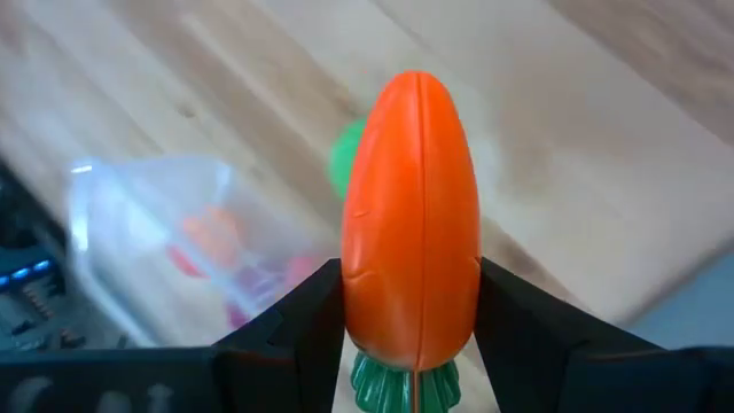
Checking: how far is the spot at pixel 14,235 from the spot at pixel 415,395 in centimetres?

My estimate is 64.7 centimetres.

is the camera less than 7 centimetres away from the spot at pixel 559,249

no

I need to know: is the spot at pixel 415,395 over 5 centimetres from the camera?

yes

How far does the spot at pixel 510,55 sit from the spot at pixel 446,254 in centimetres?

It's about 11.9 centimetres.

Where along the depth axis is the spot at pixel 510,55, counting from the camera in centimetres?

Roughly 16.2 centimetres from the viewpoint.

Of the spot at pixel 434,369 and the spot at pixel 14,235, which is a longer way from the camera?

The spot at pixel 14,235 is the farther one.

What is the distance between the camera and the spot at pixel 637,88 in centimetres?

Depth: 14.5 centimetres.

